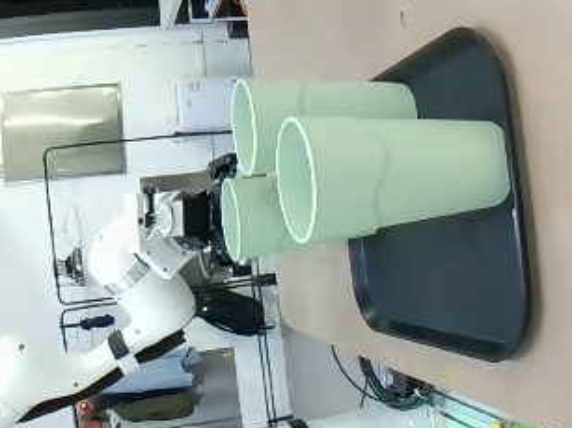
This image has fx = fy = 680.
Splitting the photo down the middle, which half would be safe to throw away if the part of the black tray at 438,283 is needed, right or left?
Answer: Left.
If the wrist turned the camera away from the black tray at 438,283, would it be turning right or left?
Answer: Left.
